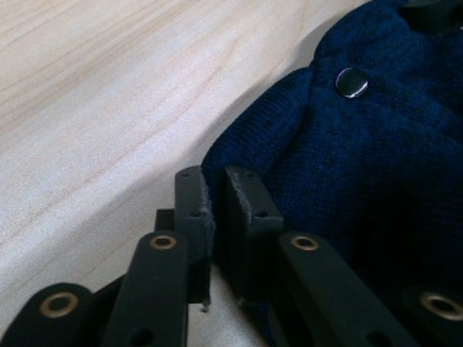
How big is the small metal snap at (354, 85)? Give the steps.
Physical size ≈ 1.1 cm
Edge pixels: (340, 71), (362, 93)
Apparent size = sqrt((362 - 340)^2 + (93 - 71)^2) = 31 px
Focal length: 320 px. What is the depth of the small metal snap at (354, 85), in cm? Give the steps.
Distance = focal length * physical size / apparent size = 320 * 1.1 / 31 = 11.4 cm
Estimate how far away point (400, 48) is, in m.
0.125
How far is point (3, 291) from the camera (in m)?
0.097
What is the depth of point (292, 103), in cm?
9.8
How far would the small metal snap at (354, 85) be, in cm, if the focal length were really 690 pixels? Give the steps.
Distance = focal length * physical size / apparent size = 690 * 1.1 / 31 = 24.5 cm
